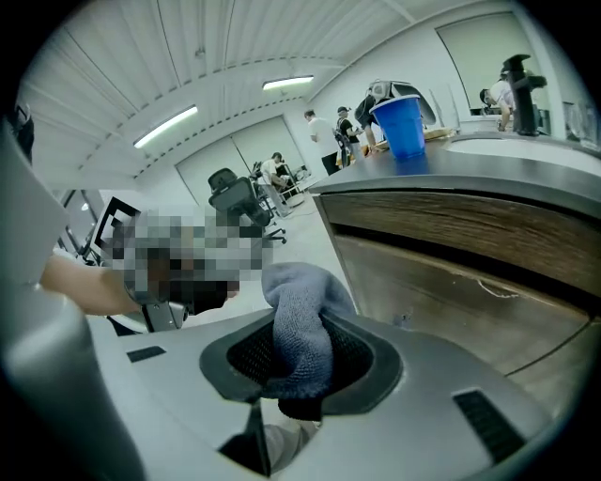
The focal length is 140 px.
[request] From the camera's point of view, which is nearer: the point at x=385, y=223 or the point at x=417, y=170? Use a full sentence.
[reply] From the camera's viewpoint, the closer of the point at x=385, y=223 and the point at x=417, y=170 is the point at x=417, y=170.
[request] Of the two, the point at x=287, y=227 and the point at x=360, y=302, which one is farther back? Use a full sentence.
[reply] Given the point at x=287, y=227 and the point at x=360, y=302, the farther one from the lens is the point at x=287, y=227.
[request] Say which is more distant from the camera: the point at x=227, y=150 or the point at x=407, y=123. Use a full sentence.
[reply] Checking the point at x=227, y=150 against the point at x=407, y=123, the farther from the camera turns out to be the point at x=227, y=150.
[request] How far from the camera would you say the point at x=422, y=264 is in m? Use a full sentence.
[reply] The estimated depth of the point at x=422, y=264 from the camera is 0.135 meters.
[request] What distance is there between the point at x=227, y=150 and the point at x=287, y=227 in m? Use a full sentence.
[reply] The distance from the point at x=227, y=150 to the point at x=287, y=227 is 3.064 meters.
